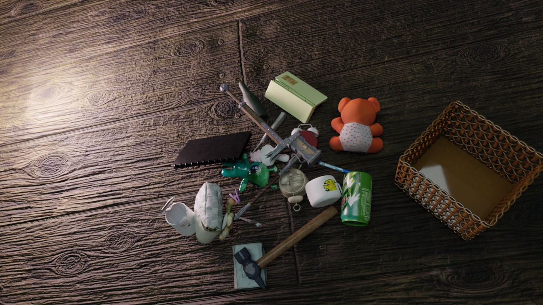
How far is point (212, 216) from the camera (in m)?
1.131
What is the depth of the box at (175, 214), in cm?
118.4
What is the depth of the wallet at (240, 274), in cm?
113.6
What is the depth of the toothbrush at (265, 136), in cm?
128.8
